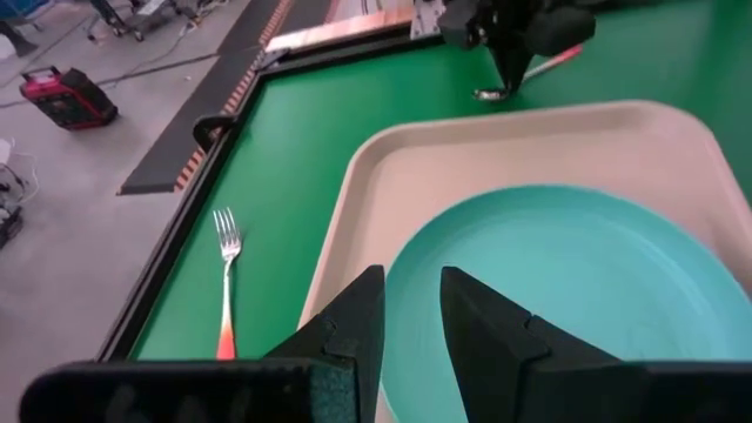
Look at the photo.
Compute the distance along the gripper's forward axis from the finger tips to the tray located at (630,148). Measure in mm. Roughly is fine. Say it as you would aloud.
three hundred twenty-five millimetres

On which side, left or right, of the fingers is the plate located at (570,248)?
right

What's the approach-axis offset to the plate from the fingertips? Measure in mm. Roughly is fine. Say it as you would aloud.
two hundred thirteen millimetres

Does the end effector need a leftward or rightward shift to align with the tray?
right

